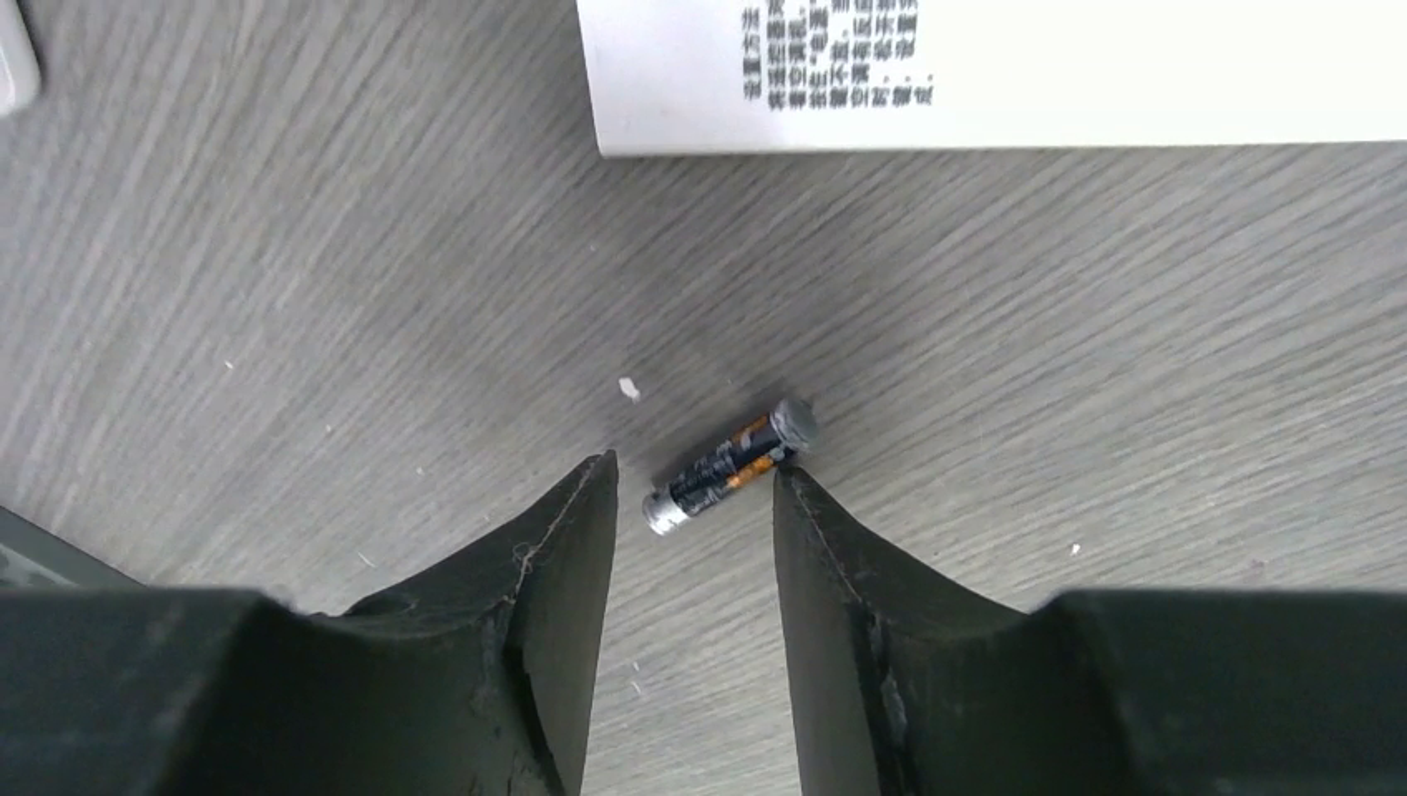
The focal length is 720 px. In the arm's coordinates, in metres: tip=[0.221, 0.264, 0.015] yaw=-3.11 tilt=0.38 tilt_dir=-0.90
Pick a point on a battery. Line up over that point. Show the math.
Battery: pixel (778, 435)
Where the gripper would land: (692, 481)
Error right in the picture ≈ 0.017 m
Error up in the picture ≈ 0.015 m
Picture right, in the arm's axes = (cos(yaw), sin(yaw)) = (cos(-3.11), sin(-3.11)) = (-1.000, -0.032)
Picture up, in the arm's axes = (-sin(yaw), cos(yaw)) = (0.032, -1.000)
Move = error right × picture right + error up × picture up = 0.017 × (-1.000, -0.032) + 0.015 × (0.032, -1.000) = (-0.017, -0.016) m
Target = tip + move = (0.221, 0.264) + (-0.017, -0.016) = (0.204, 0.248) m
Distance to move = √((-0.017)² + (-0.016)²) = 0.023 m
Already lined up (within 0.02 m)? 0.023 ≥ 0.02, so no
